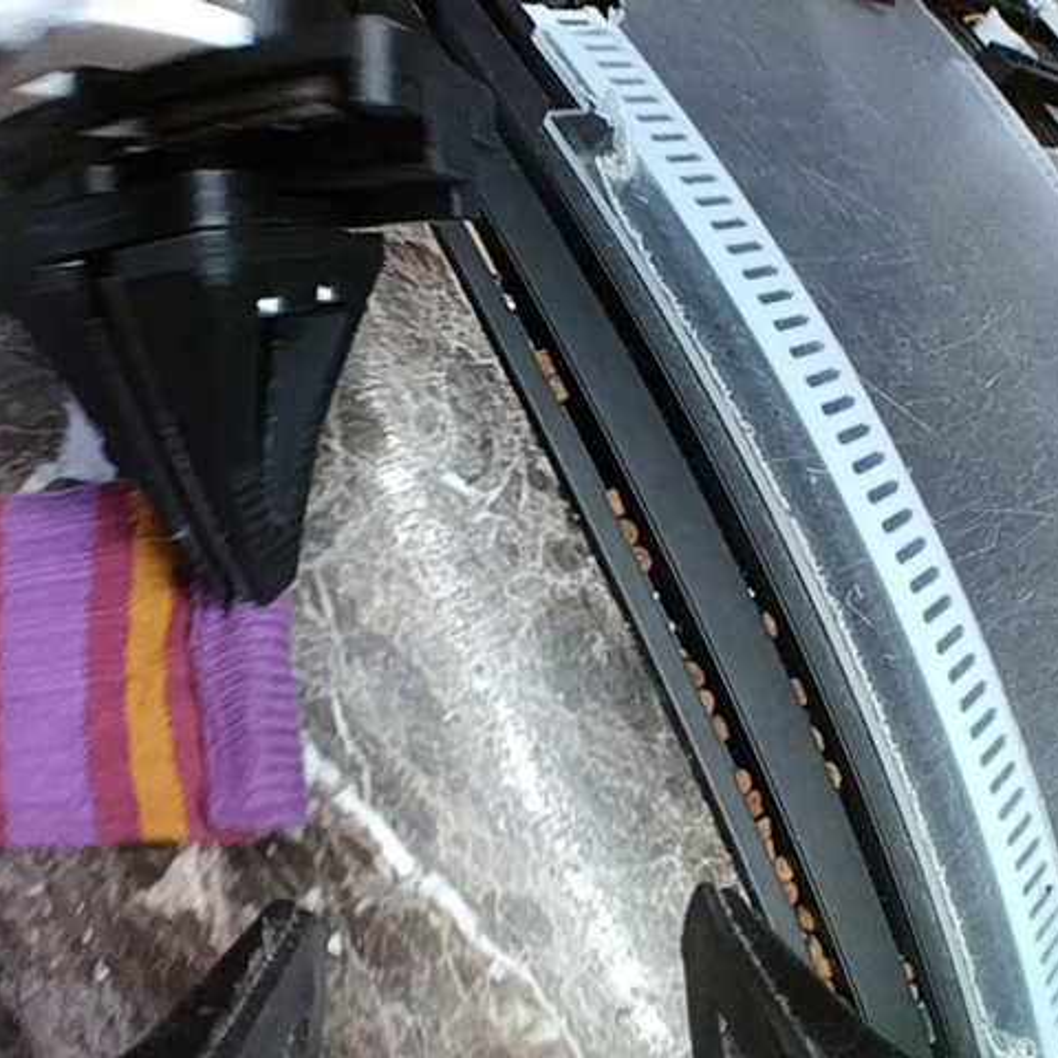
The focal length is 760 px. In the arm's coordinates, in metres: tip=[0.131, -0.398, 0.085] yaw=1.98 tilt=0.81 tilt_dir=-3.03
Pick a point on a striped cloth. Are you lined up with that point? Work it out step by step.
Striped cloth: at (18, 682)
Going straight down, the gripper lands at: (414, 880)
Offset right in the picture ≈ -0.089 m
Offset up in the picture ≈ 0.039 m
Picture right, in the arm's axes = (cos(yaw), sin(yaw)) = (cos(1.98), sin(1.98)) = (-0.398, 0.917)
Picture up, in the arm's axes = (-sin(yaw), cos(yaw)) = (-0.917, -0.398)
Move = offset right · picture right + offset up · picture up = -0.089 · (-0.398, 0.917) + 0.039 · (-0.917, -0.398) = (0.000, -0.097) m
Goal = tip + move = (0.131, -0.398) + (0.000, -0.097) = (0.131, -0.495) m
Distance to move = √(0.000² + (-0.097)²) = 0.097 m
Lined up (within 0.02 m)? 0.097 ≥ 0.02, so no
